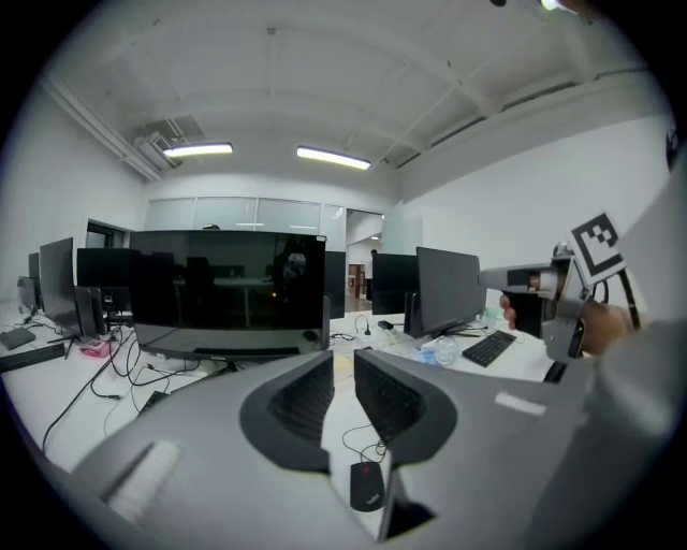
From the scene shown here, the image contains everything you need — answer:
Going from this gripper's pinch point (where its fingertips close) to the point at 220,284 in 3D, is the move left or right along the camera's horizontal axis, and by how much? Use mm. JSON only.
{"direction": "left", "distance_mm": 325}

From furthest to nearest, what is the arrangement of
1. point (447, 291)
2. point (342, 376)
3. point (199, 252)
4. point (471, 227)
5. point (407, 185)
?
1. point (407, 185)
2. point (471, 227)
3. point (447, 291)
4. point (342, 376)
5. point (199, 252)

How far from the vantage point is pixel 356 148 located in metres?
2.754

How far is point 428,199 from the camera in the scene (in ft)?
8.220

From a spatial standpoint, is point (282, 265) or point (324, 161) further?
point (324, 161)

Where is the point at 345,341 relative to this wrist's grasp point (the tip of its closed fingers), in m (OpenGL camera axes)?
(-0.017, -0.277, -0.649)

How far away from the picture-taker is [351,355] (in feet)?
2.049

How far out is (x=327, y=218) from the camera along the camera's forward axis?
9.519ft

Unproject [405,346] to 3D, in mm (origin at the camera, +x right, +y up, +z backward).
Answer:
(271, -340, -694)

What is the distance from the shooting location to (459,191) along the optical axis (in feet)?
6.274

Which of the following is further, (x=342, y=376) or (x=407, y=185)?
(x=407, y=185)

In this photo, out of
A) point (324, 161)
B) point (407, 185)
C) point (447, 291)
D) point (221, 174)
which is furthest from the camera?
point (407, 185)

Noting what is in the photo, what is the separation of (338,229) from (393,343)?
2.569 meters

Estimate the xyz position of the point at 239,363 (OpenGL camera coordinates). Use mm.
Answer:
(-379, -320, -471)

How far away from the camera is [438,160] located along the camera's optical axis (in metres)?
2.244

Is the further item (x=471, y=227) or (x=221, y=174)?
(x=221, y=174)

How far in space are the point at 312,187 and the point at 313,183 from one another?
0.091m

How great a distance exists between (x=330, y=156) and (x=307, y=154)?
1.075ft

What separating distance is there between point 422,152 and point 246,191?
327.8 centimetres

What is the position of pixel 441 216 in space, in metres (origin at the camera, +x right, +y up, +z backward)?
(1.492, 0.902, -2.272)

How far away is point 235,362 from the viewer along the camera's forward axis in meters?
0.465

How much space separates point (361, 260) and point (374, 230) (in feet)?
2.457

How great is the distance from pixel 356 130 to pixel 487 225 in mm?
2386

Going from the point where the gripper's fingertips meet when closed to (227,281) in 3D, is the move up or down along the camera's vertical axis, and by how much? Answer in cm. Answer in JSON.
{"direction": "up", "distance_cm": 3.2}

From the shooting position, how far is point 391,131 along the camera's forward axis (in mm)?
2140

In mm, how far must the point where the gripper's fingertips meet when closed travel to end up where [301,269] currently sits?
342

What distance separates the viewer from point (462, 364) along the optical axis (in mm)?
500
